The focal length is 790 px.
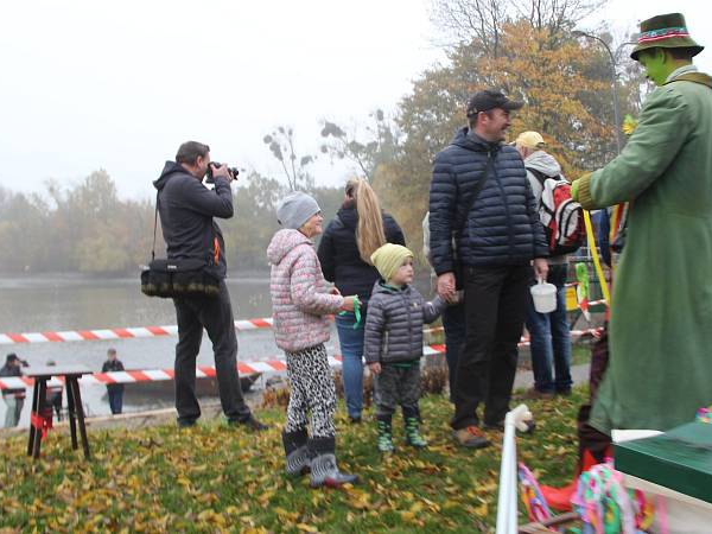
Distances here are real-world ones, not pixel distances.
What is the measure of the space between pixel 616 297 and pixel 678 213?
425 millimetres

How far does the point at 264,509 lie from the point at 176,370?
2468 mm

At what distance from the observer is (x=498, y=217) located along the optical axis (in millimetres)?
5009

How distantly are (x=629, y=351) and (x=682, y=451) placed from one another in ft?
6.14

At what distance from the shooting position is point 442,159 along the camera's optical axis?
5.12 metres

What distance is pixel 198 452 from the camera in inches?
223

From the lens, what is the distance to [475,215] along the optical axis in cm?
504

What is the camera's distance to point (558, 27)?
3426 cm

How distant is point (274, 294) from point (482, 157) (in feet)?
5.31

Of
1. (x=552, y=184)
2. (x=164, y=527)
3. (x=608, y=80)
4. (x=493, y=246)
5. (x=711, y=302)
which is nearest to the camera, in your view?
(x=711, y=302)

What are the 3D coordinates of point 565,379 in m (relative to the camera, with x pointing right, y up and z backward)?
(1.85, -0.99, -6.89)

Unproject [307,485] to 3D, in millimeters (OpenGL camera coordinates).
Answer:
(-289, -1317, -4734)

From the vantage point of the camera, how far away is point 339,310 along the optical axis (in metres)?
4.65

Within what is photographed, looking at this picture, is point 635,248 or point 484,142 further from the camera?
point 484,142

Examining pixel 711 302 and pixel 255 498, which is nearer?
pixel 711 302

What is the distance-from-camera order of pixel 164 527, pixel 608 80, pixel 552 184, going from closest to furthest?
1. pixel 164 527
2. pixel 552 184
3. pixel 608 80

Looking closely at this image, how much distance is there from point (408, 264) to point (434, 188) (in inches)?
20.9

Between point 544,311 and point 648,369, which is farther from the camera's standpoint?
point 544,311

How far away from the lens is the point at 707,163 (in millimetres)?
3164

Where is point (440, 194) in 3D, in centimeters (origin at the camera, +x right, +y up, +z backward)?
(55, 47, -508)

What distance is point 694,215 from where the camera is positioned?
3.17m

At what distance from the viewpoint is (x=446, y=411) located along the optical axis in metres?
6.87

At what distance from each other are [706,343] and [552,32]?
110 ft
